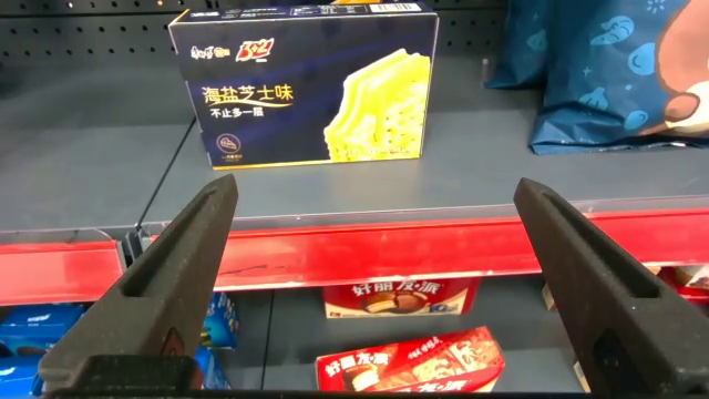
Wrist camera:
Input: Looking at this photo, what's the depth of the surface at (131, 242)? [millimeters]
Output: 230 mm.
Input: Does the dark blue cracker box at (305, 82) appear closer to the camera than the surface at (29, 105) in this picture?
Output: Yes.
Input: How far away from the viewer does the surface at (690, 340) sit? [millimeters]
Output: 67 mm.
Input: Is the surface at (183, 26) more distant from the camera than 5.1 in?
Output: Yes.
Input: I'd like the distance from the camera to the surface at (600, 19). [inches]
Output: 9.9 in.
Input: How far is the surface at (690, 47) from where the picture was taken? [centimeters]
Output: 23.3 cm.
